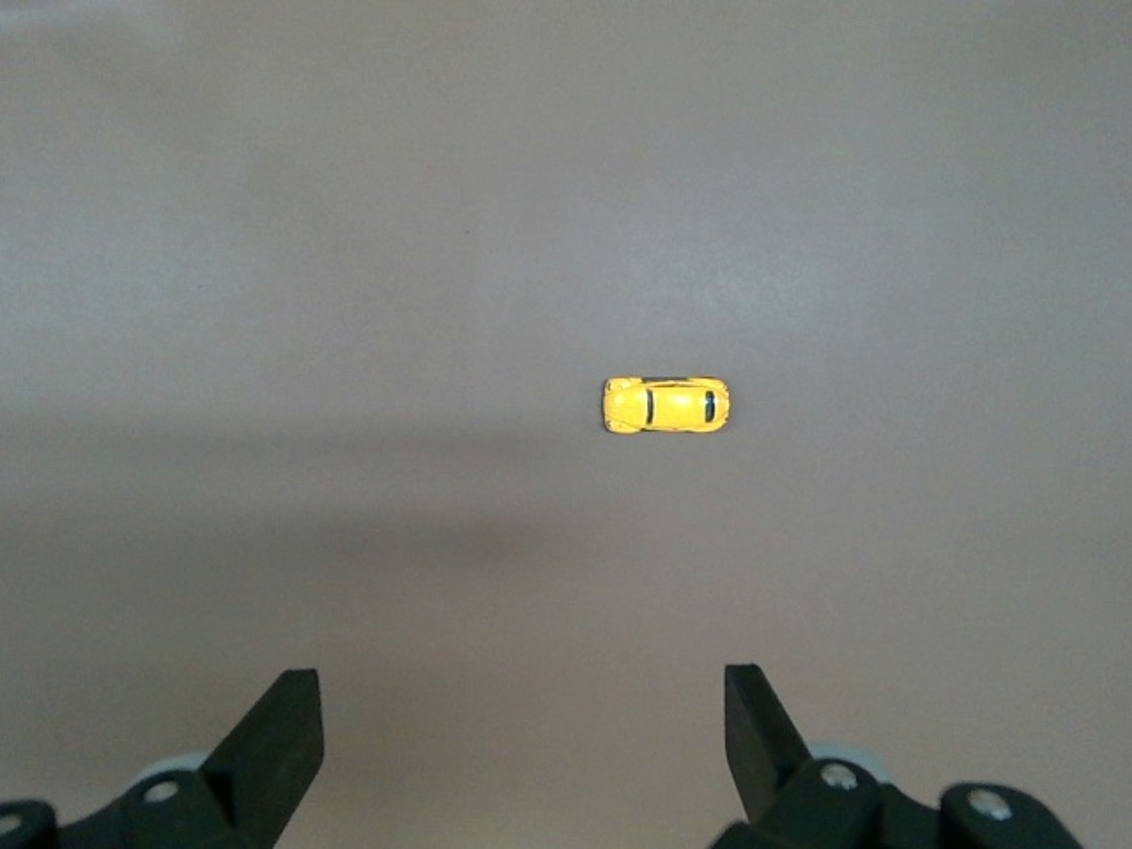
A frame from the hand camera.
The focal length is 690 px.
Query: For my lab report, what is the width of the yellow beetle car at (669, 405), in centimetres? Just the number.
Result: 4
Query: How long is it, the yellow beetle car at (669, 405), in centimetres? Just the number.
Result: 10
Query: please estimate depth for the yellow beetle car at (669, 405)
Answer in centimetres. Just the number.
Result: 56
